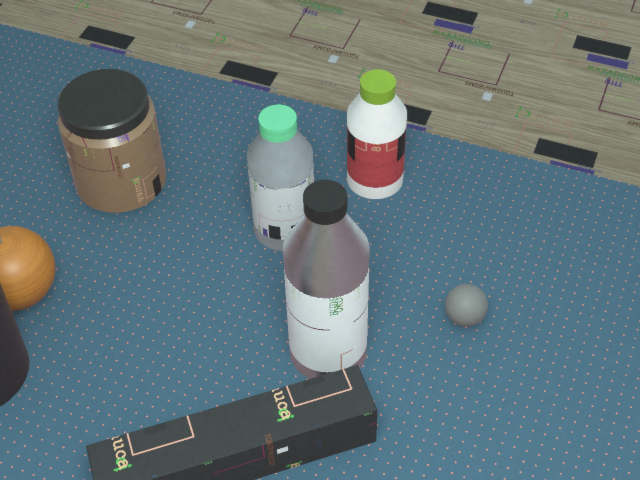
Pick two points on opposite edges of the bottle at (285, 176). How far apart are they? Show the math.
Physical size ≈ 5.2 cm
Opposite edges: (249, 179), (313, 175)
Size in the image = √((313 - 249)² + (179 - 175)²) = 64 px
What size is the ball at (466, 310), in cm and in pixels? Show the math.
Physical size ≈ 3.4 cm
Opposite edges: (466, 284), (466, 326)
Size in the image = 326 - 284 = 42 px
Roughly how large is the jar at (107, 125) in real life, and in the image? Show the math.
Physical size ≈ 12.5 cm
Opposite edges: (94, 70), (129, 210)
Size in the image = √((129 - 94)² + (210 - 70)²) = 144 px
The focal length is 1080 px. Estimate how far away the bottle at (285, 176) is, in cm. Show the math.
Distance = focal length · physical size / size in the image = 1080 · 5.2 / 64 = 87.8 cm
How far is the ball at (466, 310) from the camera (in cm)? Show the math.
Distance = focal length · physical size / size in the image = 1080 · 3.4 / 42 = 87.4 cm
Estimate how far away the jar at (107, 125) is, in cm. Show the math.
Distance = focal length · physical size / size in the image = 1080 · 12.5 / 144 = 93.8 cm
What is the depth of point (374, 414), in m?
0.786
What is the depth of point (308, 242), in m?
0.747
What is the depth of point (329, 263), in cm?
74.9
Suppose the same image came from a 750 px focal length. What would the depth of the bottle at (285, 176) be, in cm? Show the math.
Distance = focal length · physical size / size in the image = 750 · 5.2 / 64 = 60.9 cm
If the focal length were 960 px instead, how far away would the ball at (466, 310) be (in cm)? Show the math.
Distance = focal length · physical size / size in the image = 960 · 3.4 / 42 = 77.7 cm
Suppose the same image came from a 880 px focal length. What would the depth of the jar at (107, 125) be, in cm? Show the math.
Distance = focal length · physical size / size in the image = 880 · 12.5 / 144 = 76.4 cm
